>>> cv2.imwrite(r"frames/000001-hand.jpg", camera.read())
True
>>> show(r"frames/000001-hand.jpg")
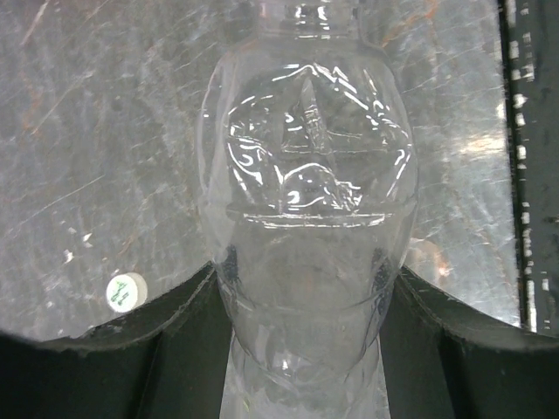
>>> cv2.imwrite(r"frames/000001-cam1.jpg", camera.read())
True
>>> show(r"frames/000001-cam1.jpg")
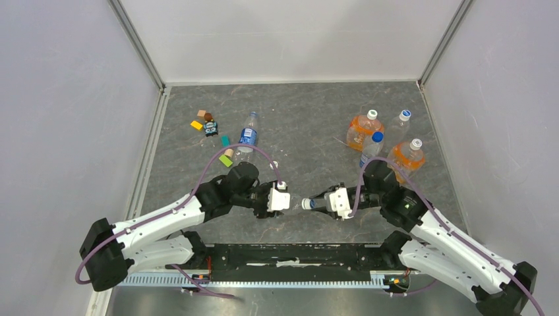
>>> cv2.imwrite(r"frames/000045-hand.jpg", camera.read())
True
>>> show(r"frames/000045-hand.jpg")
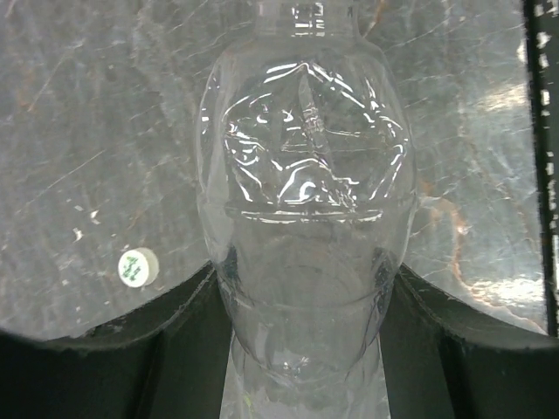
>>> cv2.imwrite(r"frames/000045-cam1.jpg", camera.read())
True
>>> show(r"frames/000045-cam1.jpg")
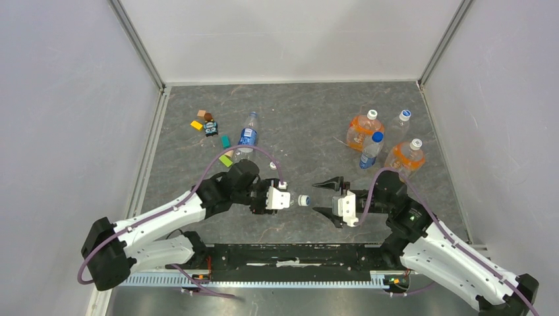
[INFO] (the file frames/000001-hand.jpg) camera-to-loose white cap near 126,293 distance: 30.5 centimetres.
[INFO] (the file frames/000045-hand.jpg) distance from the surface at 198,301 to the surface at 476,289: 19.0 centimetres.
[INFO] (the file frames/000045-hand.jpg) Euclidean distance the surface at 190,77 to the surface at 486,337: 27.7 centimetres.
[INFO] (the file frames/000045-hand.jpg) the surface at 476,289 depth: 22.0 centimetres.
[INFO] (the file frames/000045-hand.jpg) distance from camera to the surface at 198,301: 9.5 centimetres.
